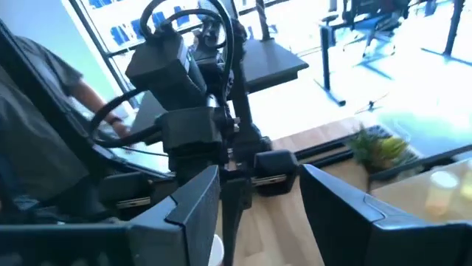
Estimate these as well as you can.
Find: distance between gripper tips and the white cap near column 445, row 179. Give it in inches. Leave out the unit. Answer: 12.8
